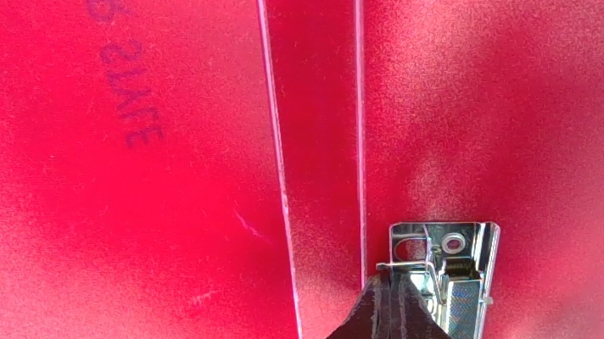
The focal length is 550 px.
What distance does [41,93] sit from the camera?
117 millimetres

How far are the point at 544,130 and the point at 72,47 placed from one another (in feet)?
0.327

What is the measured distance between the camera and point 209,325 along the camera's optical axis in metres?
0.153

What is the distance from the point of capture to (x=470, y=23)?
0.359ft

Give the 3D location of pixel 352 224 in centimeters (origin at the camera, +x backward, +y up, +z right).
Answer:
(-13.8, -1.4, 1.3)

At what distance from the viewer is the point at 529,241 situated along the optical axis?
13.9cm

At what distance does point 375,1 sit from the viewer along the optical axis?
10.9 cm

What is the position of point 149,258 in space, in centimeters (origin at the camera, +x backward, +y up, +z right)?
(-14.1, -2.2, -3.7)

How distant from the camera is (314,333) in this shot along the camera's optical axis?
156 millimetres

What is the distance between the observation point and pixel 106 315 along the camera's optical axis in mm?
149

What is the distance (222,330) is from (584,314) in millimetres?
108

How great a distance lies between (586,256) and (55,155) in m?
0.134

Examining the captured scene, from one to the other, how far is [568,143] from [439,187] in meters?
0.033

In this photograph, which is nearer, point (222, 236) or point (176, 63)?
point (176, 63)

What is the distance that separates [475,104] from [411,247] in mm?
40

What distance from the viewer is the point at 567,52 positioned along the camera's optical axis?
11.3 centimetres

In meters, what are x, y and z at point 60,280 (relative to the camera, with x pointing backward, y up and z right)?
(-0.143, -0.028, -0.058)

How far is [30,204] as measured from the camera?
131 mm

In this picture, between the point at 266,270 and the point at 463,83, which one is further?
the point at 266,270

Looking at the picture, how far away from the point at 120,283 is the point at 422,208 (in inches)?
3.05
